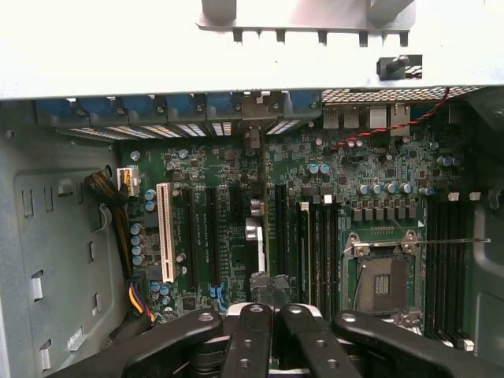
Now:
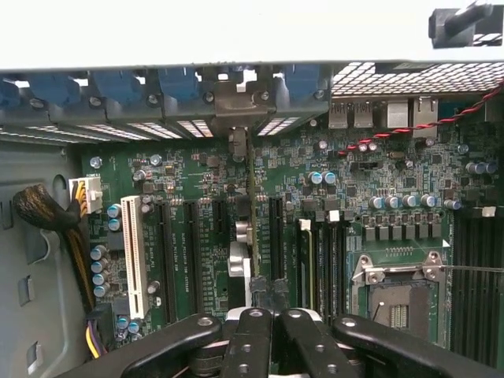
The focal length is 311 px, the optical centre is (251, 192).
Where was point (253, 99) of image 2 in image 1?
[268, 108]
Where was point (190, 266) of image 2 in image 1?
[211, 241]
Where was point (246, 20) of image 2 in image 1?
[268, 64]
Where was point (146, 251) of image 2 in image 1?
[175, 228]
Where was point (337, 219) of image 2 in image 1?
[330, 202]
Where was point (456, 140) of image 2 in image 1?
[428, 138]
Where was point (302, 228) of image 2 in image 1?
[302, 209]
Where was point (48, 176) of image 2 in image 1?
[101, 166]
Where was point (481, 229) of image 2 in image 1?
[449, 211]
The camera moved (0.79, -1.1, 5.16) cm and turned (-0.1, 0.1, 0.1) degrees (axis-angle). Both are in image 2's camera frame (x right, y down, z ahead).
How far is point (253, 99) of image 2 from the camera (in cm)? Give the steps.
Match in image 1: (268, 108)
Lens distortion: small
With the camera's turn undone = (268, 108) rotated by (0.1, -0.1, -0.1) degrees = (267, 107)
Shift in x = 267 - 253 = 14 px
Pixels from centre = 267 - 251 = 16 px
Depth = (focal length × move right - pixels from centre × move ahead) / shift = (311 × 0.79 - 16 × 5.16) / 14 = (245.69 - 82.56) / 14 = 163.13 / 14 = 11.7 cm
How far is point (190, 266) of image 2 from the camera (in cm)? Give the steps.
Match in image 1: (211, 241)
Lens distortion: small
With the camera's turn undone = (211, 241) rotated by (0.1, -0.1, -0.1) degrees = (211, 241)
Shift in y = 241 - 266 = -25 px
Pixels from centre = 241 - 192 = 49 px
Depth = (focal length × move down - pixels from centre × move ahead) / shift = (311 × (-1.1) - 49 × 5.16) / (-25) = (-342.1 - 252.84) / (-25) = -594.94 / (-25) = 23.8 cm
